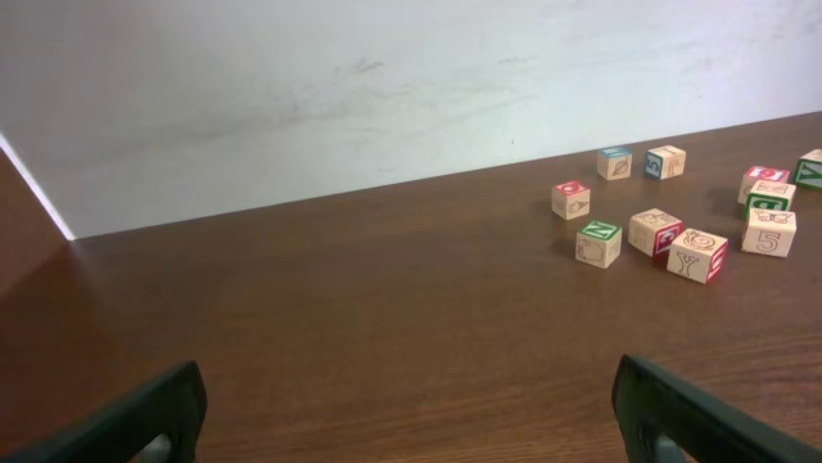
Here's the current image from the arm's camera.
finger-to-cube seen at (698, 255) gap (inches)	13.0
